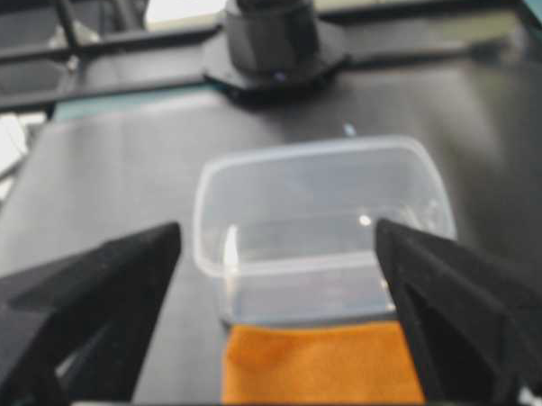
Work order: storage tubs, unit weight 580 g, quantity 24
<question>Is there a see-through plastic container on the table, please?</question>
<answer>Yes, there is a clear plastic container on the table.</answer>
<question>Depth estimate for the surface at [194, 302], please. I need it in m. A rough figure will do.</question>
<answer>0.47 metres</answer>
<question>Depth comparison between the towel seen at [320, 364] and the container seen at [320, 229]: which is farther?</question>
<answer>the container</answer>
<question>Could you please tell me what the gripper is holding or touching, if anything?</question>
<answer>The gripper does not appear to be holding anything, as its fingers are open.</answer>
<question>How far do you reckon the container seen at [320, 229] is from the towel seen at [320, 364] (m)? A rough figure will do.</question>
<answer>0.14 metres</answer>
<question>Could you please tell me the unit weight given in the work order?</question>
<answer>580 g</answer>
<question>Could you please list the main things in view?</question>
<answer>Clear plastic container, orange cloth, dark gripper fingers, grey table, black robot base</answer>
